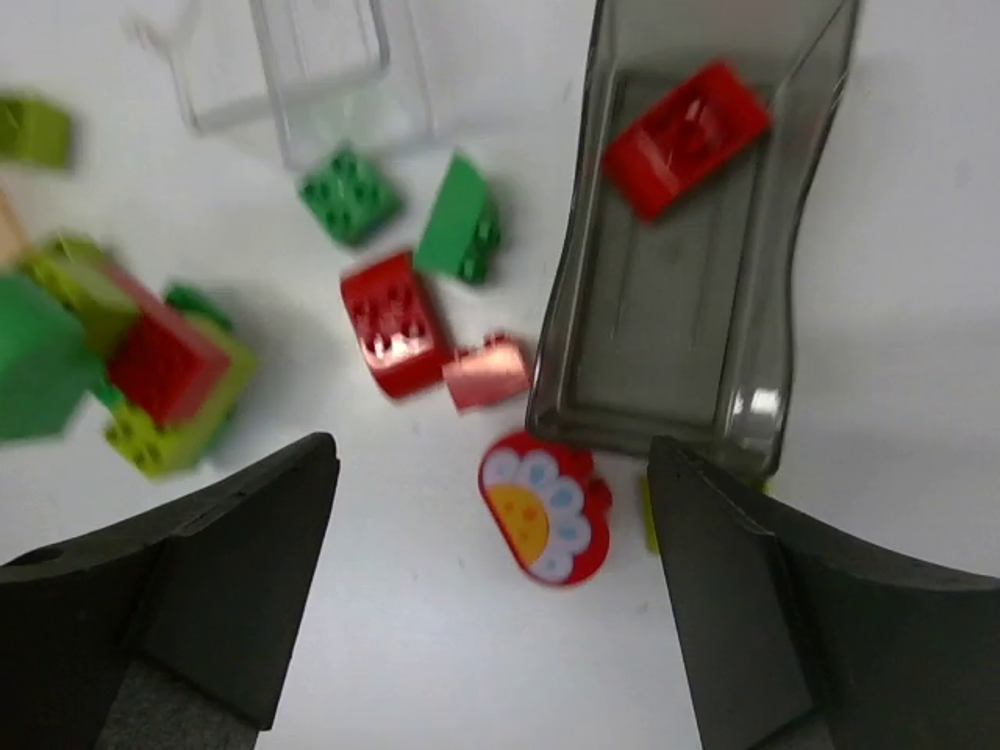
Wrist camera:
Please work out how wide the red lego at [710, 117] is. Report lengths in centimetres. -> 3.2
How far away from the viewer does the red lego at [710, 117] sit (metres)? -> 0.226
